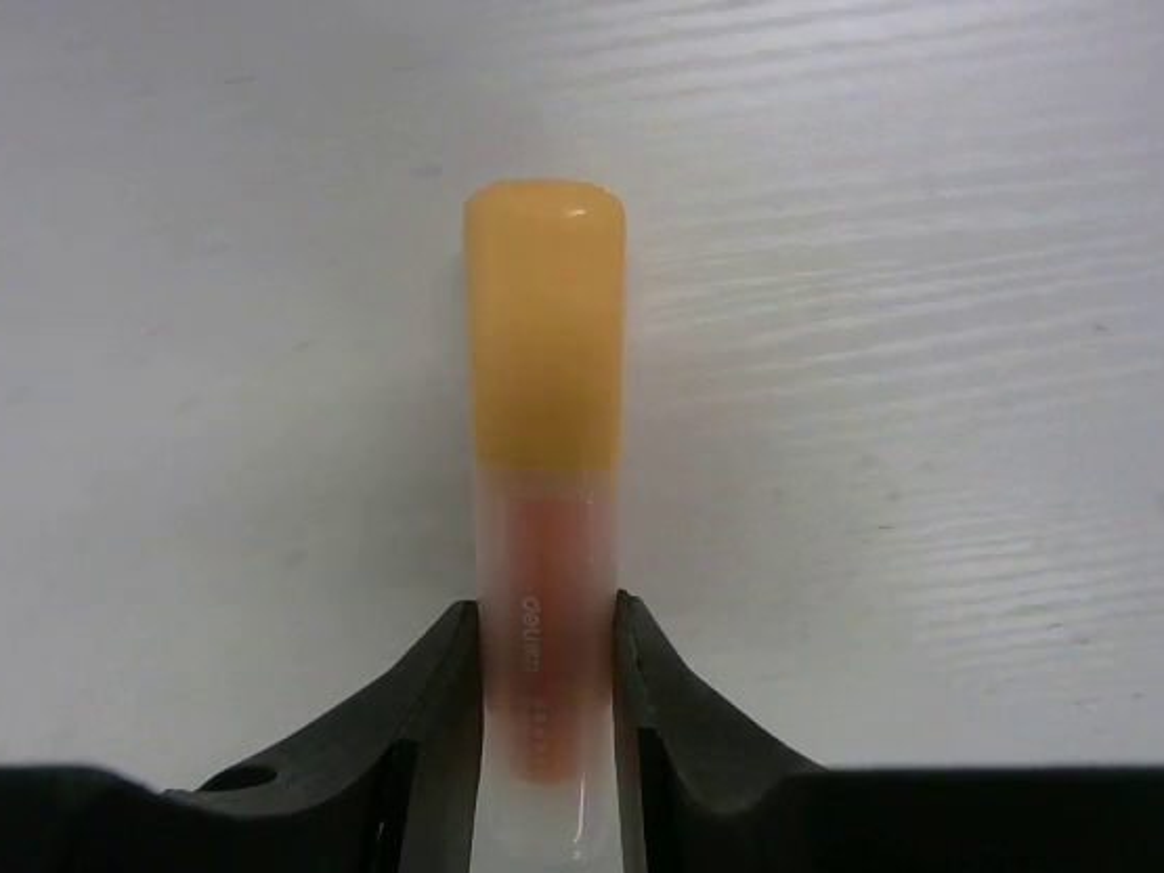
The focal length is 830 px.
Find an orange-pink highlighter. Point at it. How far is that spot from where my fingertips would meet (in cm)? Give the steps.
Where the fingertips would meet: pixel (551, 617), depth ≈ 14.9 cm
Orange-pink highlighter: pixel (542, 240), depth ≈ 11.4 cm
Ahead = object depth − fingertip depth = 11.4 − 14.9 = -3.5 cm
Right of the fingertips ≈ 0.0 cm
Down from the fingertips ≈ -5.6 cm
Straight-line distance = √(ahead² + right² + down²) = √((-3.5)² + 0.0² + (-5.6)²) = 6.6 cm
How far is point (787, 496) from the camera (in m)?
0.168
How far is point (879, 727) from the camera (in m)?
0.182
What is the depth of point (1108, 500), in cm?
16.2
